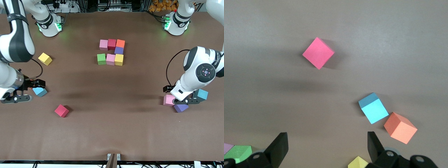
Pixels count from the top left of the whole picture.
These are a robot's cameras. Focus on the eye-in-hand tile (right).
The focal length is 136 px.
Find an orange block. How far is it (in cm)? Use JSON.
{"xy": [400, 128], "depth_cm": 39.8}
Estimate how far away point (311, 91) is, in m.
0.440
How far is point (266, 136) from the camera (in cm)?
48.8
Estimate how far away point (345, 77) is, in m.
0.426
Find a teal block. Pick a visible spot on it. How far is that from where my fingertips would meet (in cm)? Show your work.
Where the fingertips would meet: at (327, 133), depth ≈ 16.4 cm
Teal block: at (373, 108), depth ≈ 38.8 cm
Ahead = object depth - fingertip depth = 38.8 - 16.4 = 22.4 cm
Right of the fingertips ≈ 11.6 cm
Down from the fingertips ≈ 1.0 cm
Straight-line distance = sqrt(ahead^2 + right^2 + down^2) = sqrt(22.4^2 + 11.6^2 + 1.0^2) = 25.2 cm
